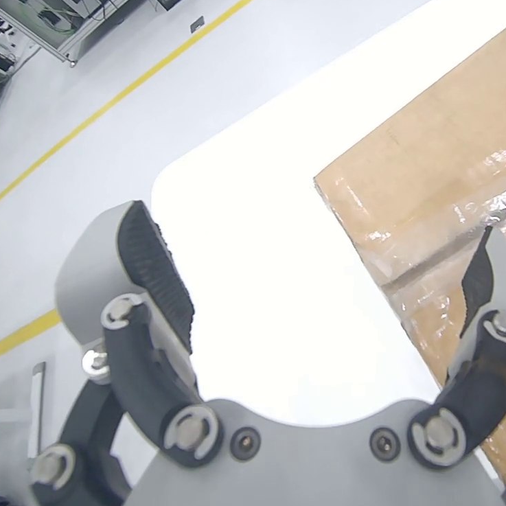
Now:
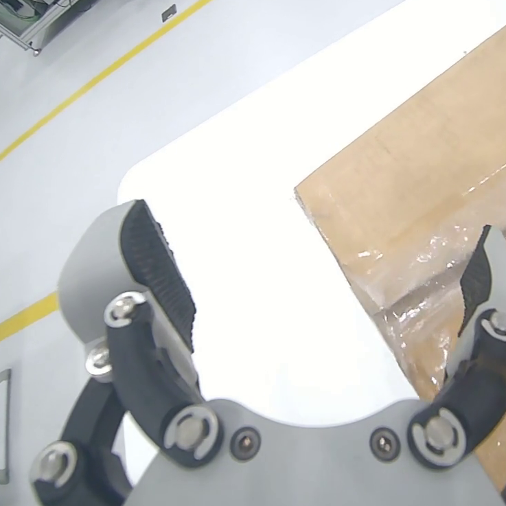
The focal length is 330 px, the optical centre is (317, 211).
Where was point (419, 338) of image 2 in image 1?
[423, 304]
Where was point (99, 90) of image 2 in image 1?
[131, 98]
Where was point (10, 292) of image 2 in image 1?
[47, 289]
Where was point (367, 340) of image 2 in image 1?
[382, 325]
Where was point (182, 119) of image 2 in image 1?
[209, 125]
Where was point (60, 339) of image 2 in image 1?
hidden
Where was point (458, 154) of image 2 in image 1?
[462, 144]
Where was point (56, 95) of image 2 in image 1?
[91, 103]
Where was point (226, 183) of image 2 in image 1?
[251, 181]
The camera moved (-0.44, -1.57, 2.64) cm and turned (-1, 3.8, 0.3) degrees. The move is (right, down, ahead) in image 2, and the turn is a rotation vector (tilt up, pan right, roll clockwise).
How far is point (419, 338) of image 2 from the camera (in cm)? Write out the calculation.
In image 1: (423, 304)
Lens distortion: small
Corrected for the turn = (423, 304) rotated by (1, -3.8, -0.3) degrees = (399, 296)
Disparity in y = 296 - 338 = -42 px
Pixels from centre = 296 - 211 = 85 px
Depth = (focal length · move down - pixels from centre · move ahead) / disparity = (330 · (-1.57) - 85 · 2.64) / (-42) = (-518.1 - 224.4) / (-42) = -742.5 / (-42) = 17.7 cm
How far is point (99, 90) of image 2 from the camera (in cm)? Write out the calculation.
In image 1: (131, 98)
Lens distortion: too large to triangulate
Depth ≈ 198.3 cm
